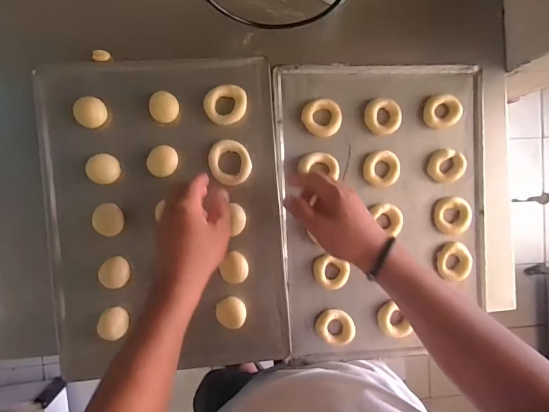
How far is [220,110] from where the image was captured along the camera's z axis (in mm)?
522

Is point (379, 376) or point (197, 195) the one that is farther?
point (379, 376)

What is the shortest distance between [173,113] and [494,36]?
526 millimetres

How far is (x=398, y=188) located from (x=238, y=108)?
0.27 metres

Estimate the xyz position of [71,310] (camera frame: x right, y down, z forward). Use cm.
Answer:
(-28.2, 14.6, 50.4)

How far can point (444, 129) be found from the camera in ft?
1.86

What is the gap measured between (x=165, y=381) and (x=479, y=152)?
54.3 centimetres

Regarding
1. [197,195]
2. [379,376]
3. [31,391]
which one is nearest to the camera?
[197,195]

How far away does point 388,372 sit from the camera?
0.55 m

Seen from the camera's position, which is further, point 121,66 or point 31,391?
point 31,391

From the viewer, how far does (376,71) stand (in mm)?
556

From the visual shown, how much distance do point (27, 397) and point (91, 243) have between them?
0.96 meters

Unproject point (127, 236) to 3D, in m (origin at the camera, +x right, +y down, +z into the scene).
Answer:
(-0.214, 0.044, 0.527)

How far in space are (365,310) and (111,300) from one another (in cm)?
37.6

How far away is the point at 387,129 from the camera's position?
0.55m

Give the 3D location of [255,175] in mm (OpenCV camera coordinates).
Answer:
(-28, -45, 528)

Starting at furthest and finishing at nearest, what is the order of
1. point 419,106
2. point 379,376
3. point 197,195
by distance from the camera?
point 419,106
point 379,376
point 197,195

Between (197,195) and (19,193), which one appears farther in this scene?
(19,193)

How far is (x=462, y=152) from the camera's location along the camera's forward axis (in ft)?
1.88

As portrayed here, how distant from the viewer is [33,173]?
575 millimetres

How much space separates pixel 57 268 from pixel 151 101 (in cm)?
27.2

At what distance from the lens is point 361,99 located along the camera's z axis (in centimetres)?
56.1

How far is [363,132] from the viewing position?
0.56 m
